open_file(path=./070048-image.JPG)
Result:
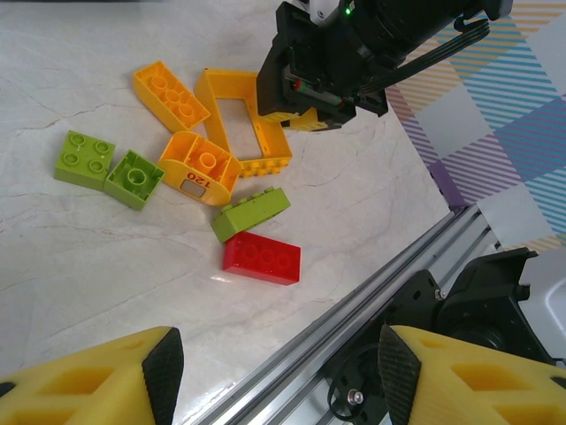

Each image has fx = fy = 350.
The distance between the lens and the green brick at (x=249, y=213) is 28 centimetres.
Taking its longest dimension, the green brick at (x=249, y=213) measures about 7 centimetres.
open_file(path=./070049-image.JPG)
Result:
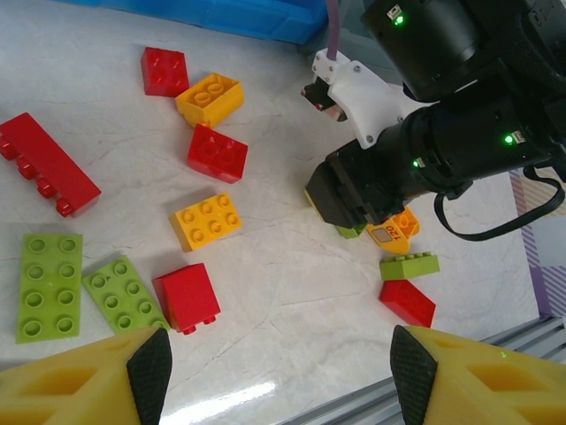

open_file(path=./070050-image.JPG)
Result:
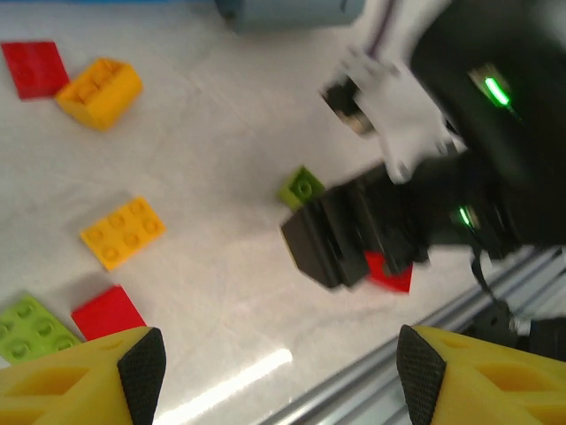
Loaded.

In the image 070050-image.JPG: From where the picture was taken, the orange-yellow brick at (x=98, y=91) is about 23 centimetres away.
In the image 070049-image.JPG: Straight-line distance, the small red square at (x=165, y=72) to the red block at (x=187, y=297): 18 centimetres.
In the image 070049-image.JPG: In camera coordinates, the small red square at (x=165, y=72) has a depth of 28 centimetres.
